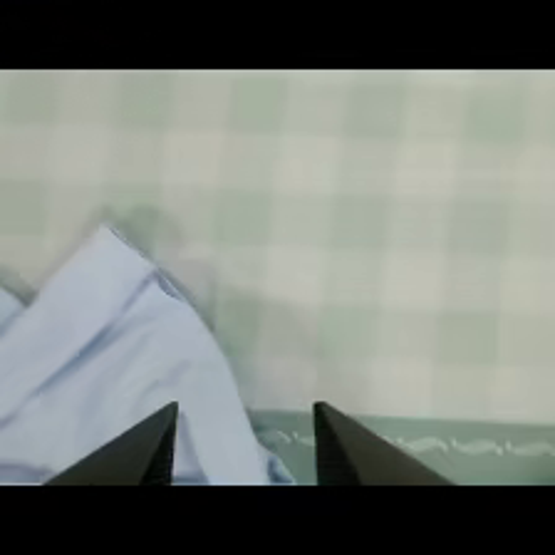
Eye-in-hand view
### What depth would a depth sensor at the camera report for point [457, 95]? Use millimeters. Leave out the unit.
381

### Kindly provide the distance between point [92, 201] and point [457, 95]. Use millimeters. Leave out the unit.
260

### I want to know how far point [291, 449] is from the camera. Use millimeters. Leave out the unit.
397

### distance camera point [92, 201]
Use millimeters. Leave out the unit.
406

